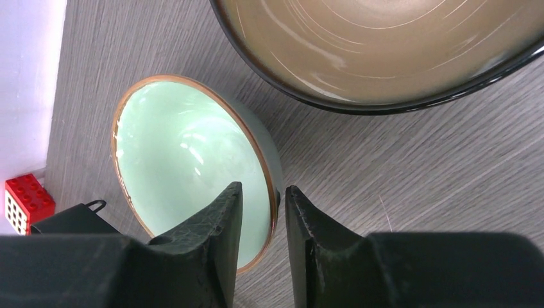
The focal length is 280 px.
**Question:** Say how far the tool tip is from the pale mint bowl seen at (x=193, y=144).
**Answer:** 2.4in

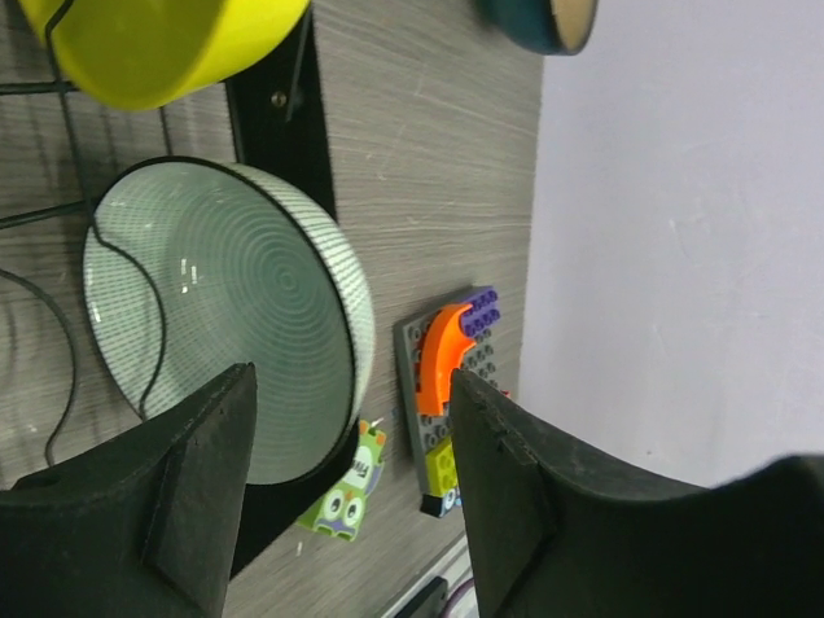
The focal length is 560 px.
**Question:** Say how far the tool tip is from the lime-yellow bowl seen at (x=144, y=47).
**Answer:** 4.3in

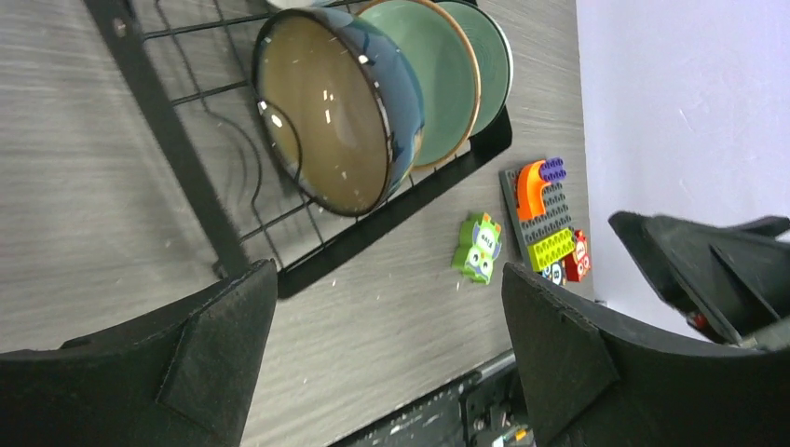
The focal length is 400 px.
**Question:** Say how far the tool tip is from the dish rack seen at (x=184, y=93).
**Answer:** 7.8in

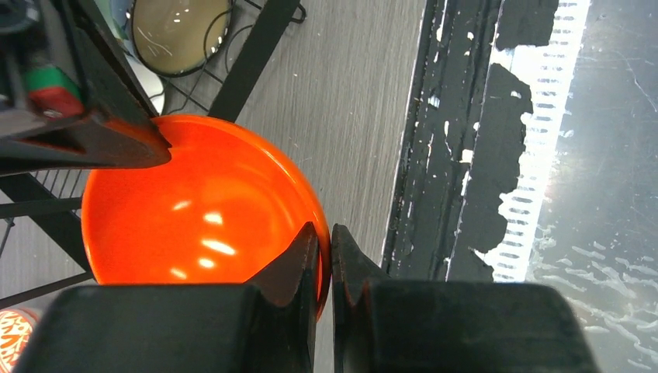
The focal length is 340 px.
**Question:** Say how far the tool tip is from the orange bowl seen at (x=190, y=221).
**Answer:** 2.6in

